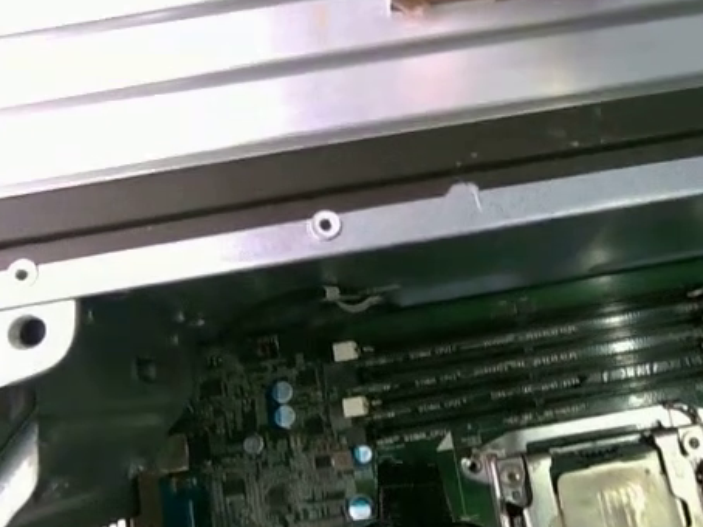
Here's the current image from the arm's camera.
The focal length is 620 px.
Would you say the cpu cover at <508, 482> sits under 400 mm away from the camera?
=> Yes.
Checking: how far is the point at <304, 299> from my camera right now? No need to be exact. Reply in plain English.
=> 200 mm or so.
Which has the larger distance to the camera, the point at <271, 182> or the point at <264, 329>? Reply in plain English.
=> The point at <264, 329> is further away.
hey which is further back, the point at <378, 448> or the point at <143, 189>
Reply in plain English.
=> That would be the point at <378, 448>.
